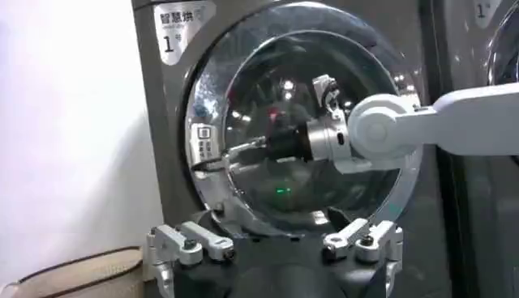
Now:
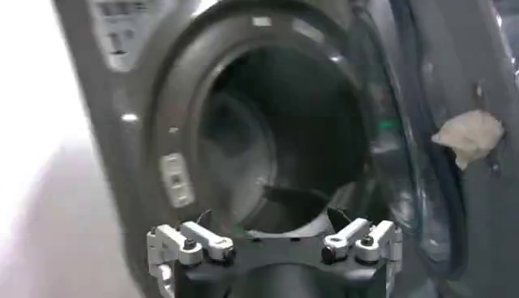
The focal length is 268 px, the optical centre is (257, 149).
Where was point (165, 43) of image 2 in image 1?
[202, 44]
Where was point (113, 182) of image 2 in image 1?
[155, 145]
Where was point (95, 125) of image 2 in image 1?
[148, 102]
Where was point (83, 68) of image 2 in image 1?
[145, 61]
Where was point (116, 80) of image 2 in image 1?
[165, 71]
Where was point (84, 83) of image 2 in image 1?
[145, 71]
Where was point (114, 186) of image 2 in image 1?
[155, 148]
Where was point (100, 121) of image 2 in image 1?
[151, 100]
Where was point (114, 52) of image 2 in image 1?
[166, 50]
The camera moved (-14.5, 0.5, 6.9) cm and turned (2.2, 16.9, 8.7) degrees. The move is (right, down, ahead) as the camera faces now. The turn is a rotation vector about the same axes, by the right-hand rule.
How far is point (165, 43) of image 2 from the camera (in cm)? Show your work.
In image 1: (202, 44)
Lens distortion: small
Corrected for the turn = (202, 44) rotated by (-2.2, -16.9, -8.7) degrees = (96, 61)
Parallax in x = 96 − 165 = -69 px
Pixels from centre = 96 − 257 = -161 px
Depth = (focal length × move right − pixels from centre × move ahead) ÷ parallax = (268 × (-14.5) − (-161) × 6.9) ÷ (-69) = (-3886 − (-1110.9)) ÷ (-69) = -2775.1 ÷ (-69) = 40.2 cm
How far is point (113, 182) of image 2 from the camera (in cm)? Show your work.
In image 1: (155, 145)
Lens distortion: small
Corrected for the turn = (155, 145) rotated by (-2.2, -16.9, -8.7) degrees = (51, 181)
Parallax in x = 51 − 113 = -62 px
Pixels from centre = 51 − 257 = -206 px
Depth = (focal length × move right − pixels from centre × move ahead) ÷ parallax = (268 × (-14.5) − (-206) × 6.9) ÷ (-62) = (-3886 − (-1421.4)) ÷ (-62) = -2464.6 ÷ (-62) = 39.8 cm
